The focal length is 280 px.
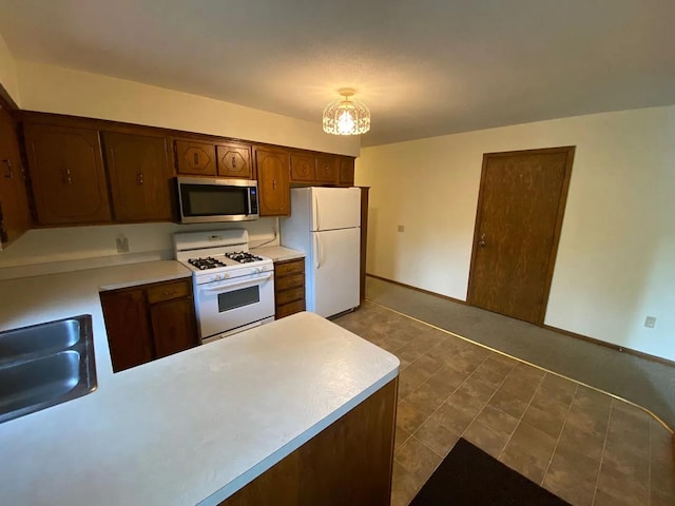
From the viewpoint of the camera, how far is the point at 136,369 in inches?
40.9

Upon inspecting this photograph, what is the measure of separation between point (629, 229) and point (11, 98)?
4986 mm

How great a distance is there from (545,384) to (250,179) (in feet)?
10.8

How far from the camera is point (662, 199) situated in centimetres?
258

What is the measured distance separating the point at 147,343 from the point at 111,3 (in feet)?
7.20

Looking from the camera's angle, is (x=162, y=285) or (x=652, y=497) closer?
(x=652, y=497)

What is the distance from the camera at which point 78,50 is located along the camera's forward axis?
1.72 m

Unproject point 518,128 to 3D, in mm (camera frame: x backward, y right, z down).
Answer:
(-3299, 2112, -1459)

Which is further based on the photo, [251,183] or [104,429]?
[251,183]

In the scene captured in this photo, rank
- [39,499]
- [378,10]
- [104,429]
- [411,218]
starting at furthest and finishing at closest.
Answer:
[411,218]
[378,10]
[104,429]
[39,499]

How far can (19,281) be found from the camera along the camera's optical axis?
2062 millimetres

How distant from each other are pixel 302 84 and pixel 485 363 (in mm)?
2927

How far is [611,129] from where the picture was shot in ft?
8.98

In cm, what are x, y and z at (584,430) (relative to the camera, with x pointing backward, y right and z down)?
(-194, 170, 122)

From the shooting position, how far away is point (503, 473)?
1643 mm

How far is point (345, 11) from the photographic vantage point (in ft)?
4.28

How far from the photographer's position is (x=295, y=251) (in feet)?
10.8

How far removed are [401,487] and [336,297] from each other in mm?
2087

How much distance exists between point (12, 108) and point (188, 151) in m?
1.04

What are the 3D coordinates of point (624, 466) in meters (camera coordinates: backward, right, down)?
(-1.69, 1.72, 1.28)

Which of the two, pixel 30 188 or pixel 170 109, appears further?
pixel 170 109

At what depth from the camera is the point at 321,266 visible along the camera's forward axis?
3.23m

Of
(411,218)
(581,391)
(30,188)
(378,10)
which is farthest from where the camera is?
(411,218)
